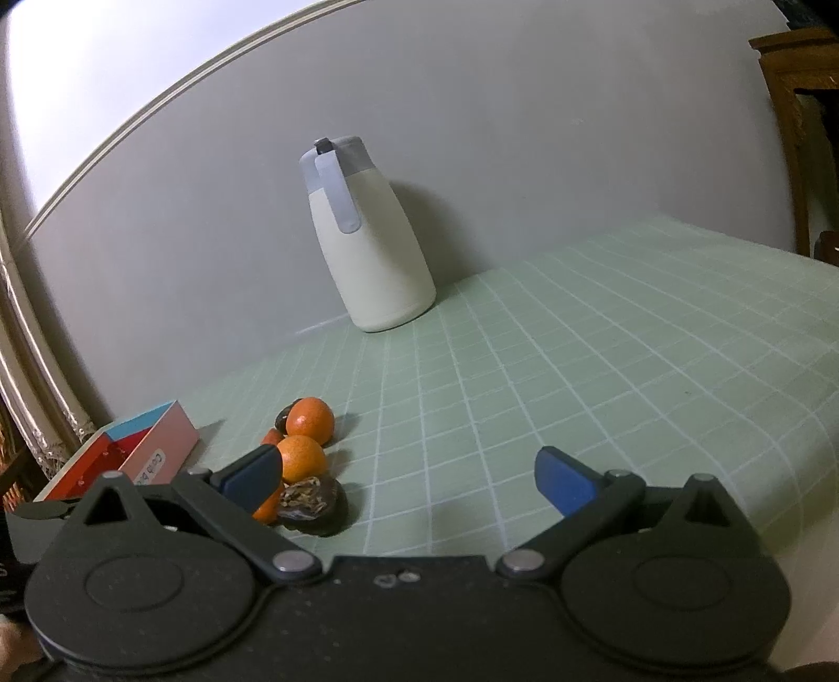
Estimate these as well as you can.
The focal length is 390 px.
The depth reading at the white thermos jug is 48.3 centimetres.
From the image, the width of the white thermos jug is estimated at 12.2 centimetres.
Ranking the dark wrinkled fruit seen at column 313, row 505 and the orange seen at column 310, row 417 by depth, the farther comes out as the orange.
